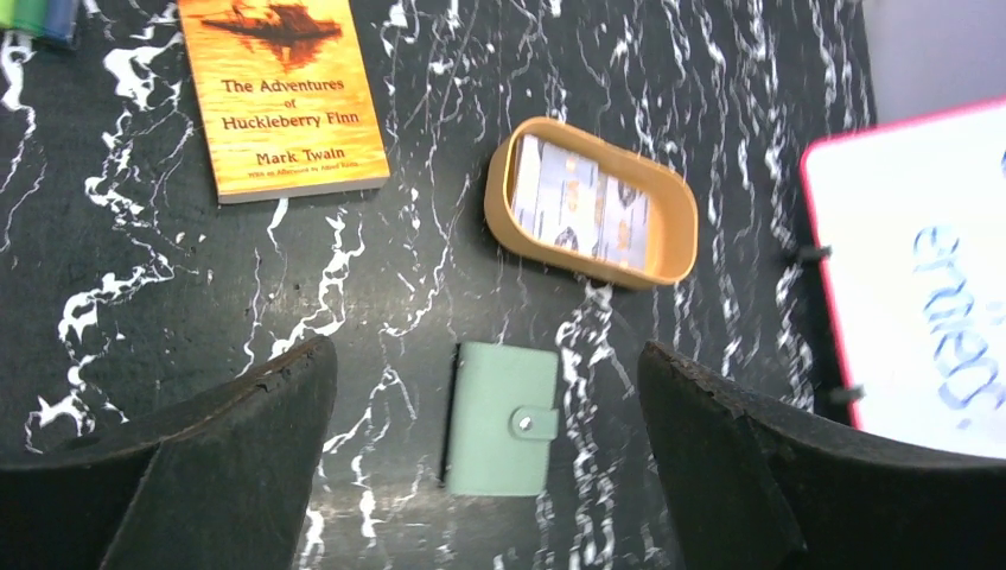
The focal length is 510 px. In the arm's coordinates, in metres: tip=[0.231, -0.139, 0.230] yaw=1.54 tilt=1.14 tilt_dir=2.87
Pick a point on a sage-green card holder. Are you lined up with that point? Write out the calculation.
Sage-green card holder: at (504, 415)
Going straight down, the gripper lands at: (338, 375)
Offset right in the picture ~ 0.113 m
Offset up in the picture ~ -0.026 m
Picture right, in the arm's axes = (cos(yaw), sin(yaw)) = (cos(1.54), sin(1.54)) = (0.031, 1.000)
Picture up, in the arm's axes = (-sin(yaw), cos(yaw)) = (-1.000, 0.031)
Move = offset right * picture right + offset up * picture up = 0.113 * (0.031, 1.000) + (-0.026) * (-1.000, 0.031) = (0.030, 0.112) m
New position = tip + move = (0.231, -0.139) + (0.030, 0.112) = (0.261, -0.027) m
Length of the move = sqrt(0.030**2 + 0.112**2) = 0.116 m
Lined up (within 0.02 m)? 0.116 >= 0.02, so no
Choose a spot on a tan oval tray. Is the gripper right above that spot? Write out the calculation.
Tan oval tray: at (672, 240)
Going straight down, the gripper lands at: (338, 375)
Offset right in the picture ~ 0.278 m
Offset up in the picture ~ 0.126 m
Picture right, in the arm's axes = (cos(yaw), sin(yaw)) = (cos(1.54), sin(1.54)) = (0.031, 1.000)
Picture up, in the arm's axes = (-sin(yaw), cos(yaw)) = (-1.000, 0.031)
Move = offset right * picture right + offset up * picture up = 0.278 * (0.031, 1.000) + 0.126 * (-1.000, 0.031) = (-0.117, 0.282) m
New position = tip + move = (0.231, -0.139) + (-0.117, 0.282) = (0.114, 0.143) m
Length of the move = sqrt((-0.117)**2 + 0.282**2) = 0.305 m
Lined up (within 0.02 m)? 0.305 >= 0.02, so no
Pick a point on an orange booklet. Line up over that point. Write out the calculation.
Orange booklet: at (274, 50)
Going straight down, the gripper lands at: (338, 375)
Offset right in the picture ~ -0.059 m
Offset up in the picture ~ 0.205 m
Picture right, in the arm's axes = (cos(yaw), sin(yaw)) = (cos(1.54), sin(1.54)) = (0.031, 1.000)
Picture up, in the arm's axes = (-sin(yaw), cos(yaw)) = (-1.000, 0.031)
Move = offset right * picture right + offset up * picture up = -0.059 * (0.031, 1.000) + 0.205 * (-1.000, 0.031) = (-0.207, -0.053) m
New position = tip + move = (0.231, -0.139) + (-0.207, -0.053) = (0.024, -0.192) m
Length of the move = sqrt((-0.207)**2 + (-0.053)**2) = 0.214 m
Lined up before moving (within 0.02 m)? 0.214 >= 0.02, so no
